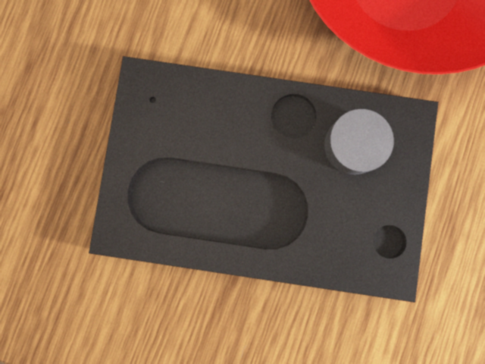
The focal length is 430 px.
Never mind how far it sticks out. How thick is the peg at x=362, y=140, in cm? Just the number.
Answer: 3.7
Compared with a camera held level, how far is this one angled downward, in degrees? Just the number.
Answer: 86
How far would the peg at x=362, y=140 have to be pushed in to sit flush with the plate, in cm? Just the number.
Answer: 1.9
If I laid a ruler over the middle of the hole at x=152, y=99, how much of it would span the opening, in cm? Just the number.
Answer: 0.4
